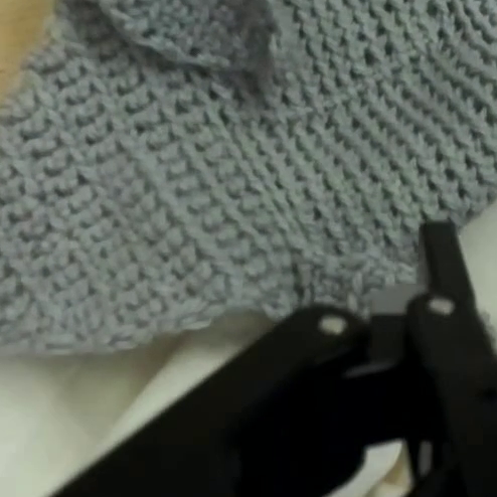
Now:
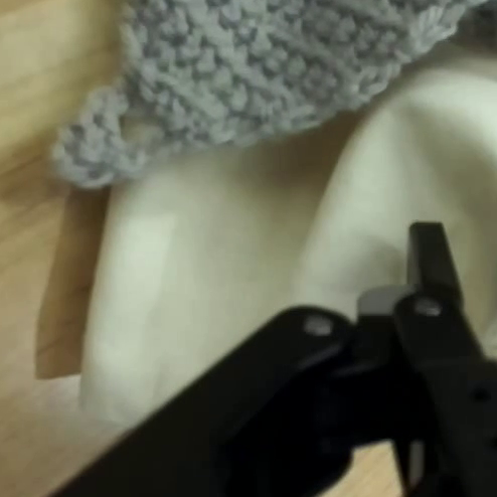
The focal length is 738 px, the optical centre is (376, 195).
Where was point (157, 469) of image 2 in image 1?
on the gripper
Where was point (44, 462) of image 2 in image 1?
out of view
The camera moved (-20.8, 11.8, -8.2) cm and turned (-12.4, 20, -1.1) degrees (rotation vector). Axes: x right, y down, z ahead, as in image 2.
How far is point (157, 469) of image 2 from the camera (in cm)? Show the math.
Same point in image 1: it moves with the camera, so can't triangulate
Estimated depth ≈ 8.7 cm
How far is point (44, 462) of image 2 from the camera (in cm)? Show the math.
Same point in image 1: out of view, so can't triangulate
Estimated depth ≈ 18.5 cm
